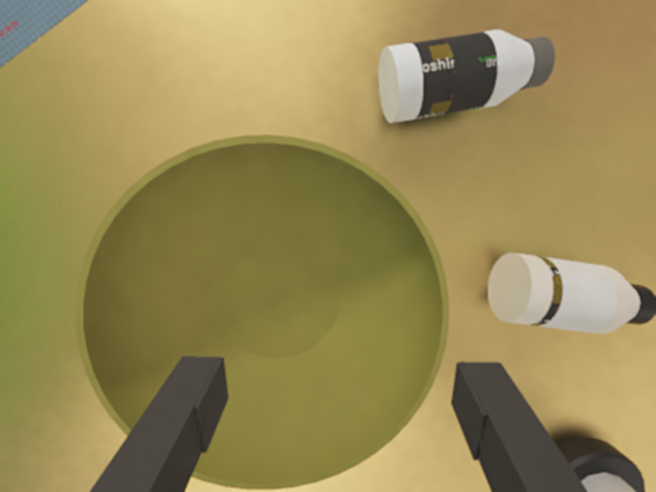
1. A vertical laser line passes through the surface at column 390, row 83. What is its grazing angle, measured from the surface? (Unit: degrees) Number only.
0
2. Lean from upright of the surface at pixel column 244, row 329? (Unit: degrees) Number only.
90
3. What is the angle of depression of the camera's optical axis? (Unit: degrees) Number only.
81
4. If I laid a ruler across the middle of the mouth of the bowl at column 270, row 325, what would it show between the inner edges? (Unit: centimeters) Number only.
21
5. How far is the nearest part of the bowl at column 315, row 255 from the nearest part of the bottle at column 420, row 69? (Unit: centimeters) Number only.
4
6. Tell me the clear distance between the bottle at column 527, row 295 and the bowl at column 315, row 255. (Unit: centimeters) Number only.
6
